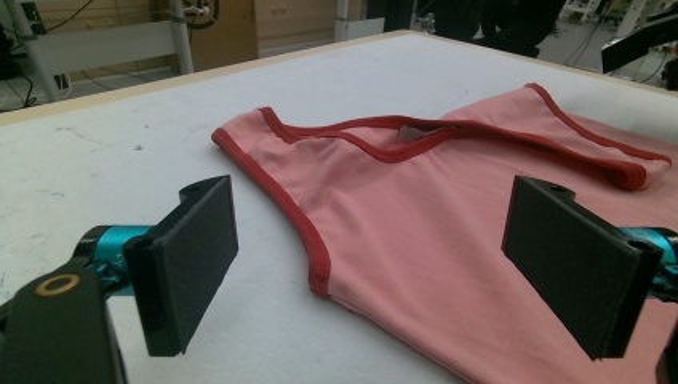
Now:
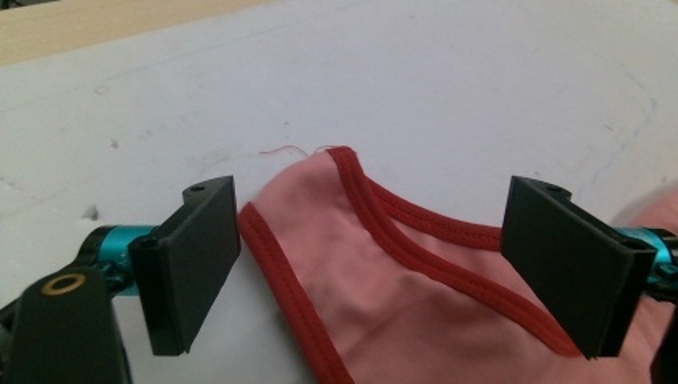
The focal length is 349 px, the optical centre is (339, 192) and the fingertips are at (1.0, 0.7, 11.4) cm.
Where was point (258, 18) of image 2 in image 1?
[222, 80]
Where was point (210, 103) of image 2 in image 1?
[196, 110]
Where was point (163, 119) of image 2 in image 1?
[171, 117]
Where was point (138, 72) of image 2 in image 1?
[155, 103]
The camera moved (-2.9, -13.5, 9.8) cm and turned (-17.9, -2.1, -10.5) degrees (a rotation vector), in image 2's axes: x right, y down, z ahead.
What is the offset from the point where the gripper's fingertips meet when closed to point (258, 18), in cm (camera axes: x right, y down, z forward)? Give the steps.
Match in image 1: (222, 80)
Lens distortion: small
With the camera's turn undone = (222, 80) rotated by (17.9, 2.1, 10.5) degrees = (253, -79)
Shift in y = -79 - 18 = -97 px
Pixels from centre = -79 - 192 = -271 px
Depth = (focal length · move down - pixels from centre · move ahead) / shift = (349 · (-13.5) - (-271) · 9.8) / (-97) = (-4711.5 - (-2655.8)) / (-97) = -2055.7 / (-97) = 21.2 cm
Right of the camera = (x - centre x) · depth / focal length = (258 - 339) · 21.2 / 349 = -4.9 cm
Down from the camera = (y - centre y) · depth / focal length = (18 - 192) · 21.2 / 349 = -10.6 cm
From the fingertips = (right, down, depth) - fingertips = (-4.9, -10.6, 21.2) - (1.0, 0.7, 11.4) = (-5.9, -11.3, 9.8) cm
Is that point where the fingertips would close? no
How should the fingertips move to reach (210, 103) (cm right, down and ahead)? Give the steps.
Match in image 1: (196, 110)
Lens distortion: small
With the camera's turn undone = (196, 110) rotated by (17.9, 2.1, 10.5) degrees = (221, -45)
Shift in y = -45 - 103 = -148 px
Pixels from centre = -45 - 192 = -237 px
Depth = (focal length · move down - pixels from centre · move ahead) / shift = (349 · (-13.5) - (-237) · 9.8) / (-148) = (-4711.5 - (-2322.6)) / (-148) = -2388.9 / (-148) = 16.1 cm
Right of the camera = (x - centre x) · depth / focal length = (210 - 339) · 16.1 / 349 = -6.0 cm
Down from the camera = (y - centre y) · depth / focal length = (103 - 192) · 16.1 / 349 = -4.1 cm
From the fingertips = (right, down, depth) - fingertips = (-6.0, -4.1, 16.1) - (1.0, 0.7, 11.4) = (-7.0, -4.8, 4.7) cm
Is that point where the fingertips would close? no
